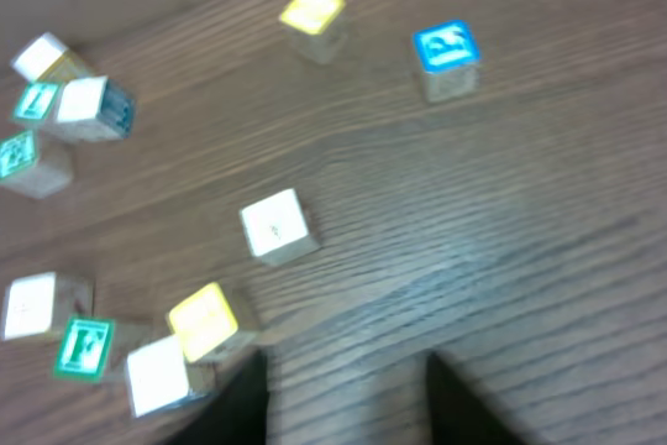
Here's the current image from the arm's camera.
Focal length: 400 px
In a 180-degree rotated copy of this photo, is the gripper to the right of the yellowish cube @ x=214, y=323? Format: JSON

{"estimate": "no"}

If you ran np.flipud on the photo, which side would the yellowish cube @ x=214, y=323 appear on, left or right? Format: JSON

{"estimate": "left"}

